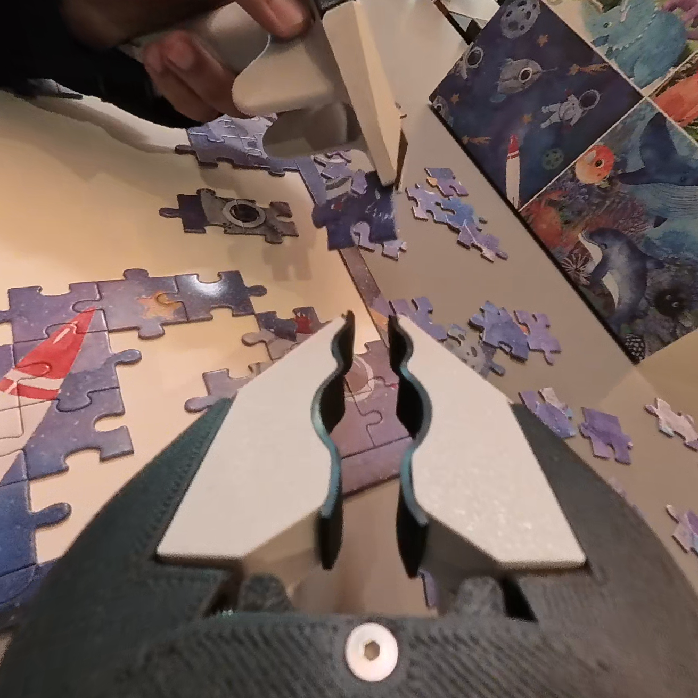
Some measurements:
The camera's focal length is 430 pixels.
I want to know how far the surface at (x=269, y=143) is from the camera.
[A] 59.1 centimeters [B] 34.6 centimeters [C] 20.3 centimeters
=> C
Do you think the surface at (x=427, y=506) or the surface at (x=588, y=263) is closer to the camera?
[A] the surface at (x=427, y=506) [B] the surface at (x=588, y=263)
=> A
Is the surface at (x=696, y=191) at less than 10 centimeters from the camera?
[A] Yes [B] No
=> B
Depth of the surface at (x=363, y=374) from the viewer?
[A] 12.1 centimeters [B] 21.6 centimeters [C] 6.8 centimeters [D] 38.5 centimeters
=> B
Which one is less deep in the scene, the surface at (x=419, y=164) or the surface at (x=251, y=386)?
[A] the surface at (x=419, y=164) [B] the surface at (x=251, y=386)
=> B
